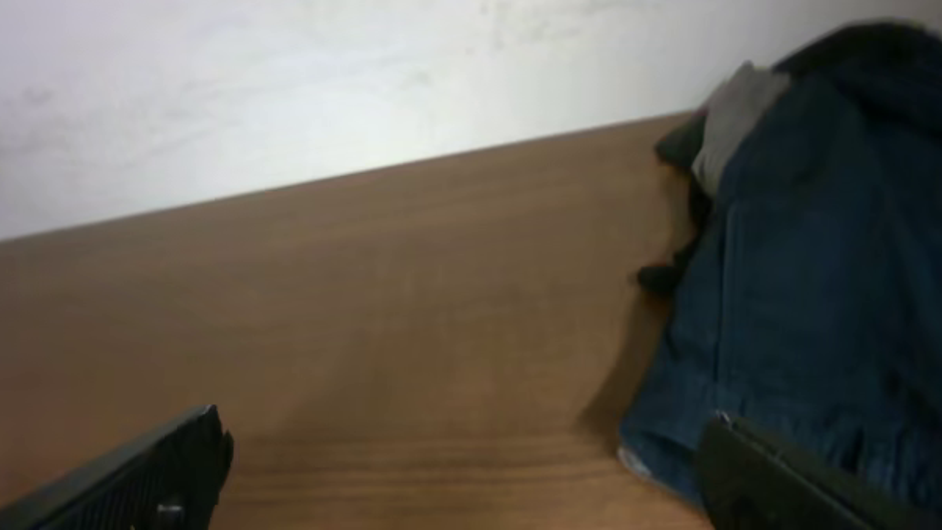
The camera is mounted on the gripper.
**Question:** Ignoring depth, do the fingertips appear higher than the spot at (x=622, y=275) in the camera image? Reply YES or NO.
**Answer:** NO.

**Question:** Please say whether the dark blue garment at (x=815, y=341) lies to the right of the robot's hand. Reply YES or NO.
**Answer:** YES.

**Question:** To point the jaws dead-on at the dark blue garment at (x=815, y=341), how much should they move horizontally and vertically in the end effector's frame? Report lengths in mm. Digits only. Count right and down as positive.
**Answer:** (185, 84)

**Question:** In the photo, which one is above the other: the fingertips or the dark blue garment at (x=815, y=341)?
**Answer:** The dark blue garment at (x=815, y=341).

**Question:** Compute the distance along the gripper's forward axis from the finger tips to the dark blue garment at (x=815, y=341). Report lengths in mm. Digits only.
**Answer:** 149

